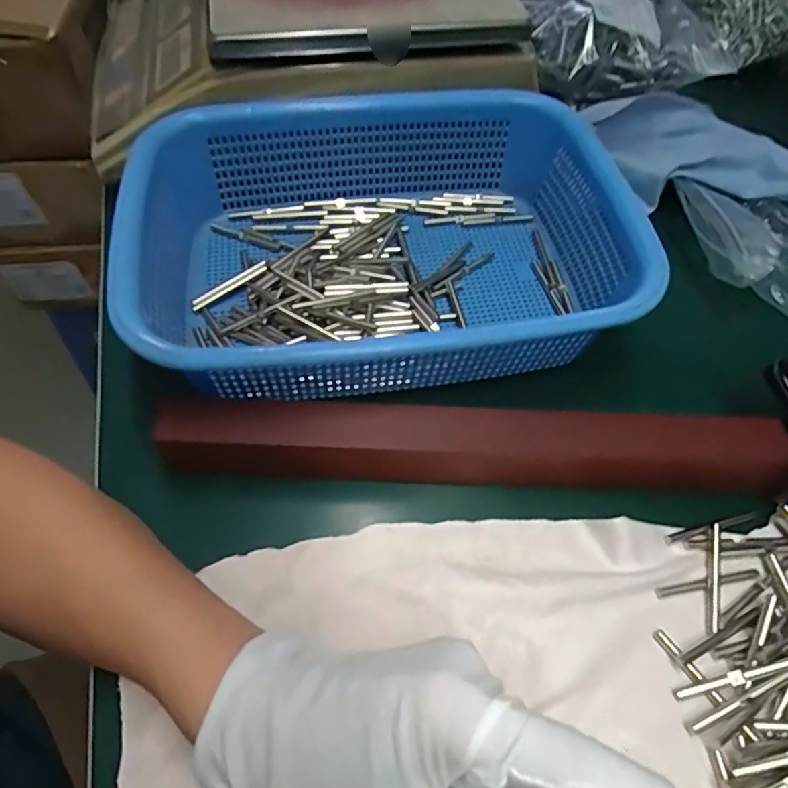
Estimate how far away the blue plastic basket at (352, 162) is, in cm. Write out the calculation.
Edges: (107, 278), (664, 246)
Real span ≈ 34.1 cm
Span in pixels = √((664 − 107)² + (278 − 246)²) = 558 px
Focal length ≈ 530 px
Distance from the camera = focal length × real span / span in pixels = 530 × 34.1 / 558 = 32.4 cm
